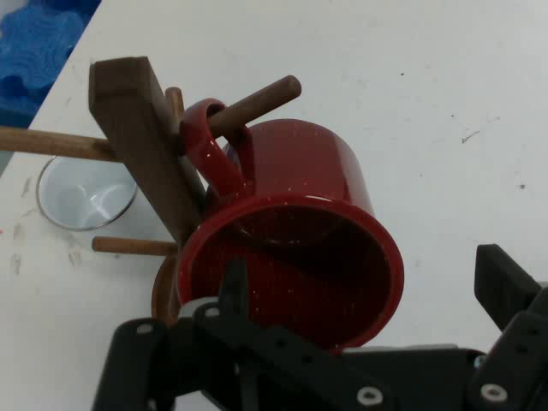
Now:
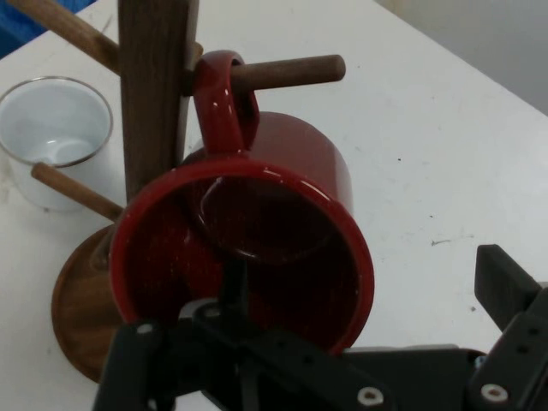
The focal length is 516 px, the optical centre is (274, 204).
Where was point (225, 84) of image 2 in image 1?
[208, 136]
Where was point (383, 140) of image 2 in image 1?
[379, 62]
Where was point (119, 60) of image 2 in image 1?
[118, 156]
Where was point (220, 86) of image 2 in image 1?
[205, 140]
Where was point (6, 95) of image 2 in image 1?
[39, 178]
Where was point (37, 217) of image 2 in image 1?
[111, 266]
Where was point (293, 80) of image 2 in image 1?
[260, 111]
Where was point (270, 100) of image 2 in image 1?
[260, 72]
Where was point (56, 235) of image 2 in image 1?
[134, 275]
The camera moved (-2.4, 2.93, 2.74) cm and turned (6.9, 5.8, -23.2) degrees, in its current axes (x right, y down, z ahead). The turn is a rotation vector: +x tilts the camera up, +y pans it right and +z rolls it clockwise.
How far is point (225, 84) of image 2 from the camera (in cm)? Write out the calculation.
In image 1: (208, 136)
Lens distortion: small
Corrected for the turn = (208, 136) rotated by (-6.9, -5.8, 23.2) degrees = (177, 165)
Disparity in y = 165 − 84 = 81 px
Pixels from centre = 165 − 204 = -39 px
Depth = (focal length × move down − pixels from centre × move ahead) ÷ disparity = (516 × 2.93 − (-39) × 2.74) ÷ 81 = (1511.88 − (-106.86)) ÷ 81 = 1618.74 ÷ 81 = 20.0 cm
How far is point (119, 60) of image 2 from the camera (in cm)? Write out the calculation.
In image 1: (118, 156)
Lens distortion: small
Corrected for the turn = (118, 156) rotated by (-6.9, -5.8, 23.2) degrees = (83, 147)
Disparity in y = 147 − 60 = 87 px
Pixels from centre = 147 − 204 = -57 px
Depth = (focal length × move down − pixels from centre × move ahead) ÷ disparity = (516 × 2.93 − (-57) × 2.74) ÷ 87 = (1511.88 − (-156.18)) ÷ 87 = 1668.06 ÷ 87 = 19.2 cm
